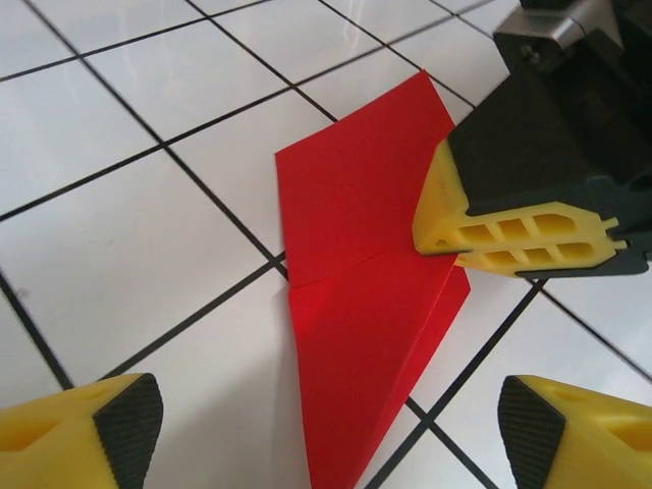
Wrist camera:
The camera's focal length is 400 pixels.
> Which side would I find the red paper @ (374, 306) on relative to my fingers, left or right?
For the red paper @ (374, 306), it's right.
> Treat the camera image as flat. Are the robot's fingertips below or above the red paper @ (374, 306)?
In the camera image, the robot's fingertips are below the red paper @ (374, 306).
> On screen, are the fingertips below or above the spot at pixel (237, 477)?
The fingertips appear above the spot at pixel (237, 477) in the photo.
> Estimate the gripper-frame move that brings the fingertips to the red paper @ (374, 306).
Go 0.019 meters to the right, 0.022 meters down and 0.068 meters forward.
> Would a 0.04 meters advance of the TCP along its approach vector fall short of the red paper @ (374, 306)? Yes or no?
Yes.
